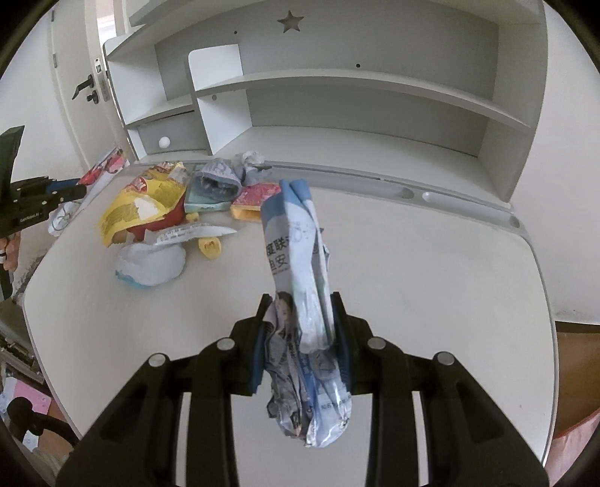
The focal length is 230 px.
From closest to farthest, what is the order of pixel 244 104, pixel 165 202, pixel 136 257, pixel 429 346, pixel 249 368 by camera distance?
pixel 249 368, pixel 429 346, pixel 136 257, pixel 165 202, pixel 244 104

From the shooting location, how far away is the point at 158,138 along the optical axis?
382 mm

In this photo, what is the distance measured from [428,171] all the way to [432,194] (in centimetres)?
6.2

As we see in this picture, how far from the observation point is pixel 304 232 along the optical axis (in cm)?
8.9

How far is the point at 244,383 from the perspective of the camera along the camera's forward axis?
0.203 feet

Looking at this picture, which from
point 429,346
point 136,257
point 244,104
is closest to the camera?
point 429,346

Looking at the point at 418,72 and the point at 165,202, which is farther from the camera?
the point at 418,72

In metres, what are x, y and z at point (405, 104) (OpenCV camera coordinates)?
(0.180, -0.252, 0.314)

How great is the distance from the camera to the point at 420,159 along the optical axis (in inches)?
12.22

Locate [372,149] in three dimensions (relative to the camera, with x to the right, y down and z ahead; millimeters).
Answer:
(112, -159, 332)

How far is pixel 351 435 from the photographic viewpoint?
0.105 m

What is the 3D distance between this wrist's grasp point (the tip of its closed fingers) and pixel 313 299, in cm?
4.4

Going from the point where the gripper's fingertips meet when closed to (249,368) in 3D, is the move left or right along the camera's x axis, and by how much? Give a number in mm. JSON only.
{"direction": "left", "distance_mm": 19}

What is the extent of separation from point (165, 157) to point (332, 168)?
35.3 centimetres

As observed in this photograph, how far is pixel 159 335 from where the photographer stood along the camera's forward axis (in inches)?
6.10

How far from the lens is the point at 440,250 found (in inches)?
7.61

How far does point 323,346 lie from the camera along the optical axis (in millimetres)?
87

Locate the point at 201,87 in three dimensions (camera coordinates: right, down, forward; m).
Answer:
(-0.162, -0.257, 0.274)

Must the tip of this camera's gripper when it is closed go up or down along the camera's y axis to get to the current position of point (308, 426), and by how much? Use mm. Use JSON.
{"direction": "down", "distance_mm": 35}

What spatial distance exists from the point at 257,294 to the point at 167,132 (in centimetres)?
40.4

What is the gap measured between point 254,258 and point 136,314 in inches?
5.11

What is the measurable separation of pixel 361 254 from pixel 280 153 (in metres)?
0.224

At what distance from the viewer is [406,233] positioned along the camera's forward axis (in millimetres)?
210

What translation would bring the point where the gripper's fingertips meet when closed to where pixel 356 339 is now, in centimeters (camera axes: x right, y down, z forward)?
(1.9, -0.2, -4.9)

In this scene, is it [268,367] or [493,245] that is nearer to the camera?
[268,367]

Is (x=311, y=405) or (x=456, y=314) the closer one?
(x=311, y=405)

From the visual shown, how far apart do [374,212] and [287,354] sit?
187 millimetres
